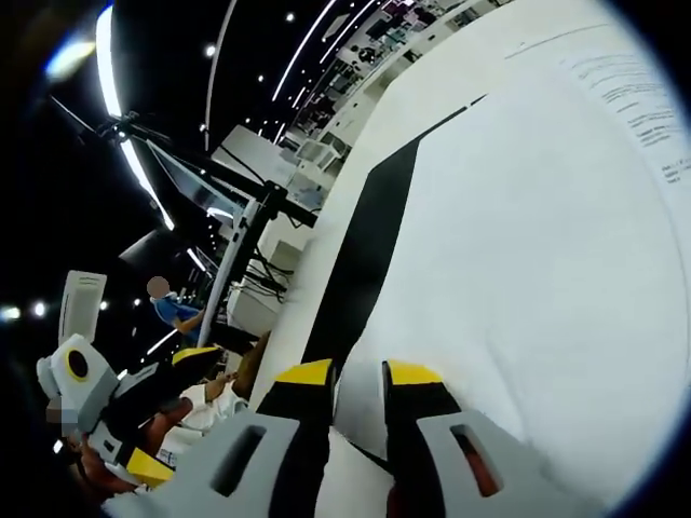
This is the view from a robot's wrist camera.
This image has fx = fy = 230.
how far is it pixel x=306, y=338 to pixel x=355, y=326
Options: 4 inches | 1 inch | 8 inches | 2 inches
4 inches
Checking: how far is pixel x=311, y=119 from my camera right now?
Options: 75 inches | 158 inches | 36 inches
158 inches
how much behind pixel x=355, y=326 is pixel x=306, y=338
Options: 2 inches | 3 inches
3 inches
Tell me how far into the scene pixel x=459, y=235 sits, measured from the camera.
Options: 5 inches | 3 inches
5 inches
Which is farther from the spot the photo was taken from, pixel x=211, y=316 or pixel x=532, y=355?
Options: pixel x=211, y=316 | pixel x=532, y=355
pixel x=211, y=316
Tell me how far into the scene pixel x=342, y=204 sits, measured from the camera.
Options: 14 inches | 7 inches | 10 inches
14 inches
